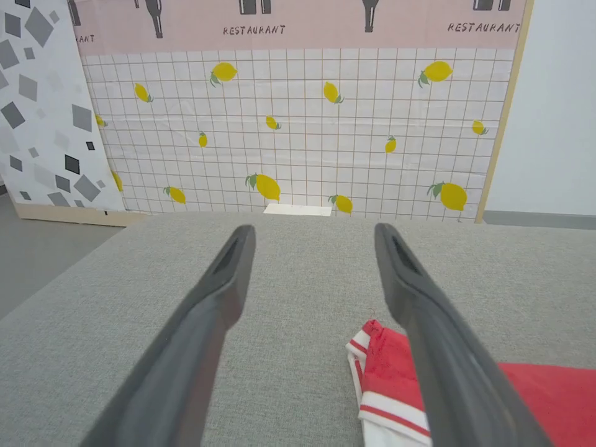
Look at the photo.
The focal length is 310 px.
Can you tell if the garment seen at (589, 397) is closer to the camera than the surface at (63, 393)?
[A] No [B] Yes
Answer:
[B] Yes
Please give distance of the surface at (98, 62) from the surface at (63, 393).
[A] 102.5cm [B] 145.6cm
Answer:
[A] 102.5cm
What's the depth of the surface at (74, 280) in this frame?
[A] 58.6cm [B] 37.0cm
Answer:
[B] 37.0cm
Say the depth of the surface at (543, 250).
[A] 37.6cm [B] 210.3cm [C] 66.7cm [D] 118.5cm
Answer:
[A] 37.6cm
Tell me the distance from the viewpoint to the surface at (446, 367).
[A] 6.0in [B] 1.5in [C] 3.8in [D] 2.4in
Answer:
[D] 2.4in
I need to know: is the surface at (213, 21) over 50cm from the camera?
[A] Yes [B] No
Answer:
[A] Yes
